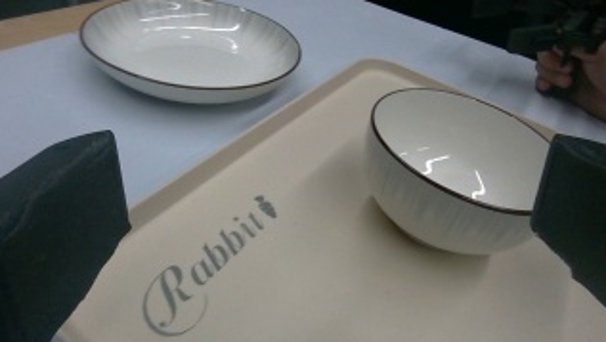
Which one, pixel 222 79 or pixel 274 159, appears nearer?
pixel 274 159

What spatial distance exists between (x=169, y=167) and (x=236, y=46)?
0.623ft

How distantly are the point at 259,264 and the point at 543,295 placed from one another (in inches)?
6.49

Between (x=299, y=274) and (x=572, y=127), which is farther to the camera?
(x=572, y=127)

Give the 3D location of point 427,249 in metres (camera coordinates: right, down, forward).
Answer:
(0.075, 0.047, 0.252)

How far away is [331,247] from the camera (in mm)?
240

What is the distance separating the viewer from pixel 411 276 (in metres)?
0.23

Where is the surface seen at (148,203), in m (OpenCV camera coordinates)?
(-0.085, 0.018, 0.227)

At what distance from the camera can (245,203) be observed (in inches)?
9.97

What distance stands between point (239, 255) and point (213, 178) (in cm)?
6.2

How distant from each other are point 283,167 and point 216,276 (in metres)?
0.10

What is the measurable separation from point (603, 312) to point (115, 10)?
0.43 meters

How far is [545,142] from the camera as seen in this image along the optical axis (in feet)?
0.82

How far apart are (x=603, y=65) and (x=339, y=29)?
286mm

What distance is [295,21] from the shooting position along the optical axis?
51.4cm

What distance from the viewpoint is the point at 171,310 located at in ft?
0.63

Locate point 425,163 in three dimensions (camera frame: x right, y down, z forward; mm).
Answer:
(83, -5, 284)

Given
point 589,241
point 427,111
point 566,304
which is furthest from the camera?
point 427,111

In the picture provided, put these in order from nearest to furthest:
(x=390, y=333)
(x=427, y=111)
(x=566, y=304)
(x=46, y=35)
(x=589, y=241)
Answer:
(x=589, y=241)
(x=390, y=333)
(x=566, y=304)
(x=427, y=111)
(x=46, y=35)

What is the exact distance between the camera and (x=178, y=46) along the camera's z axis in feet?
1.28

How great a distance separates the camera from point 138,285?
0.20m

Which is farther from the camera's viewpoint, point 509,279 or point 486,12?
point 486,12

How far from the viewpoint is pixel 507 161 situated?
267mm
